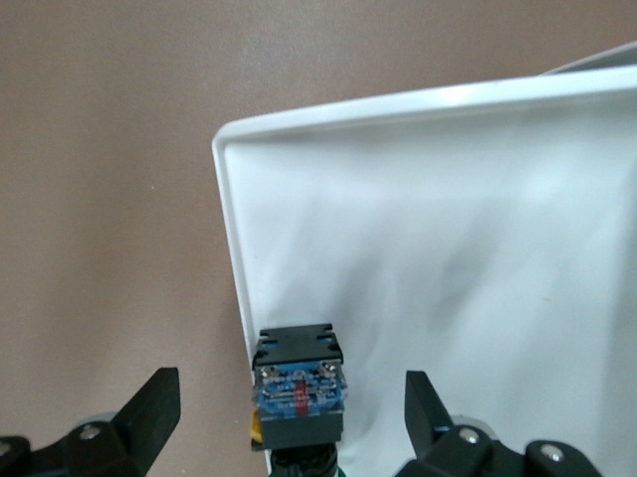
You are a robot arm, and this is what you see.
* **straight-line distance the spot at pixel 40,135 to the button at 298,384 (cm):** 21.4
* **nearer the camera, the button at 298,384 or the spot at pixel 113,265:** button at 298,384
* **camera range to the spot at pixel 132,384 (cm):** 27.6
